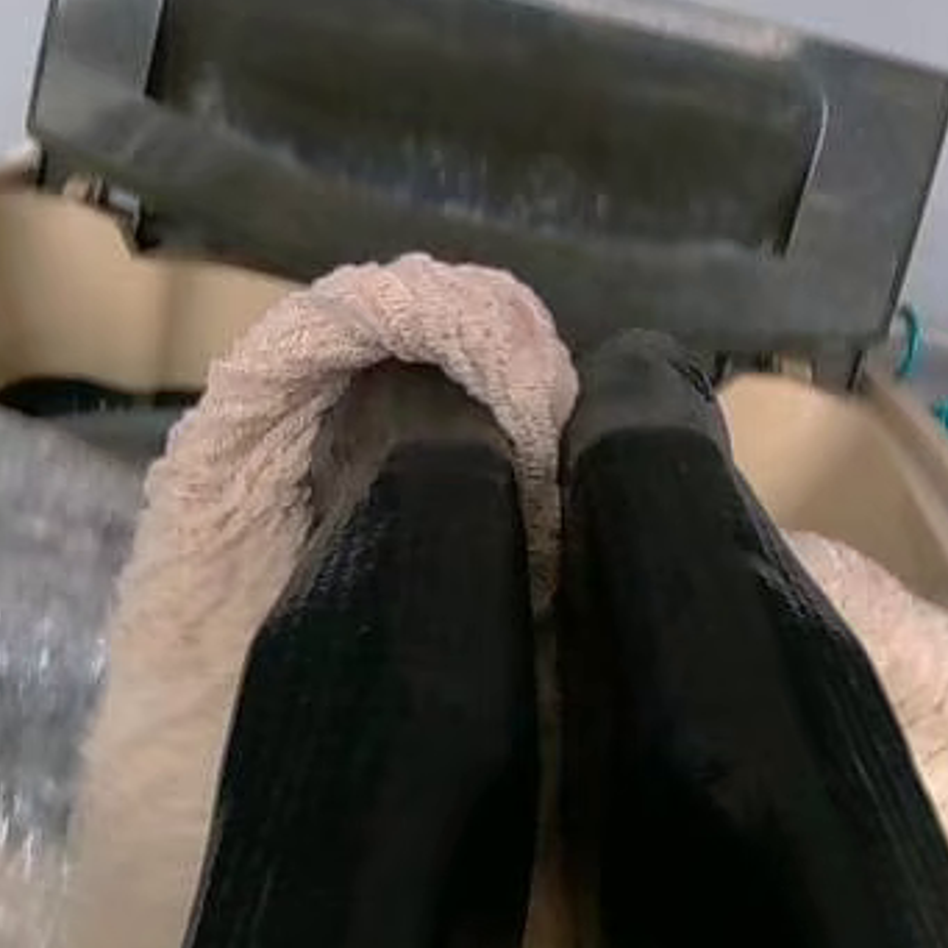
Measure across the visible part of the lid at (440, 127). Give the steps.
Physical size ~ 37.2 cm
Endpoints: (46, 36), (913, 238)
Apparent size = sqrt((913 - 46)**2 + (238 - 36)**2) = 890 px
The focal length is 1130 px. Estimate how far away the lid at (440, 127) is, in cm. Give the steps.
Depth = focal length * physical size / apparent size = 1130 * 37.2 / 890 = 47.2 cm
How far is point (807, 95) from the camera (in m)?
0.450
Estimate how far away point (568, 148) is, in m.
0.468
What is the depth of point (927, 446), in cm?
43.1
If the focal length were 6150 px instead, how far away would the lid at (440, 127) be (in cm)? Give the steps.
Depth = focal length * physical size / apparent size = 6150 * 37.2 / 890 = 257.1 cm
